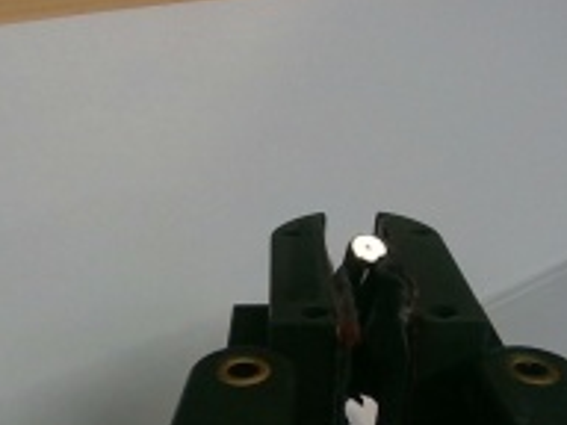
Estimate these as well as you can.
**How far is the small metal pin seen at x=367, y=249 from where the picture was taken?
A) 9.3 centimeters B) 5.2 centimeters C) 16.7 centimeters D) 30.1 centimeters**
A

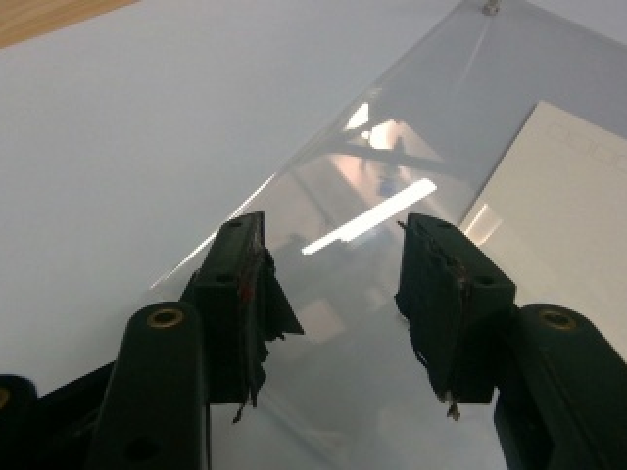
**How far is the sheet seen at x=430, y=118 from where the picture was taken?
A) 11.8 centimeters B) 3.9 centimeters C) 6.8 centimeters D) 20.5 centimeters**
D

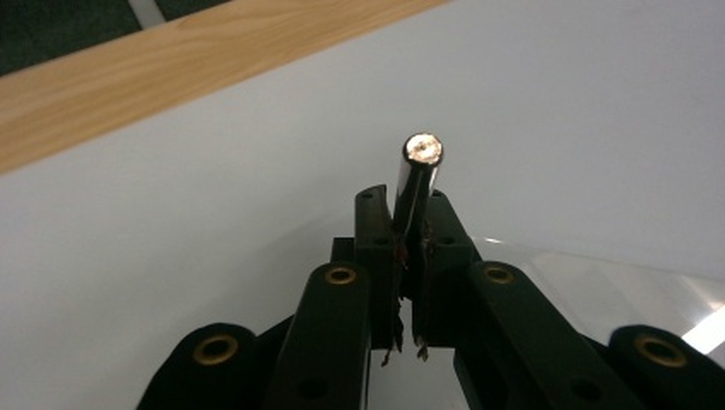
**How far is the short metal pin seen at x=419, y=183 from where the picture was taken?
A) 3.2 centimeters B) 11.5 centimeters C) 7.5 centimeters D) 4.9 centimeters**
C

